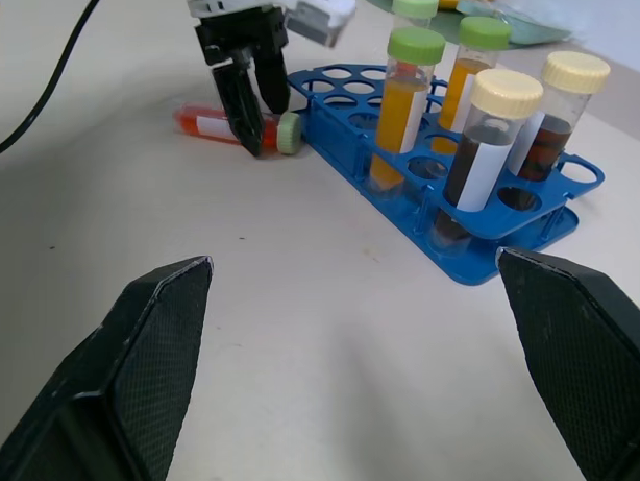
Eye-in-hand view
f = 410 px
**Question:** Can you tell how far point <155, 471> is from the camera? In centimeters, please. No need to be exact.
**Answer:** About 7 cm.

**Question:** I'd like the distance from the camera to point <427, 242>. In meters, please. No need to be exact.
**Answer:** About 0.28 m.

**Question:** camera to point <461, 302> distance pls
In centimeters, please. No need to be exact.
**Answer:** About 25 cm.

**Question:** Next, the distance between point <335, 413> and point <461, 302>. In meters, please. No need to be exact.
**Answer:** About 0.11 m.

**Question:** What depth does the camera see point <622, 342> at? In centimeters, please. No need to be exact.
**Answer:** About 6 cm.

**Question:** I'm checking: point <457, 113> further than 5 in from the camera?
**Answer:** Yes.

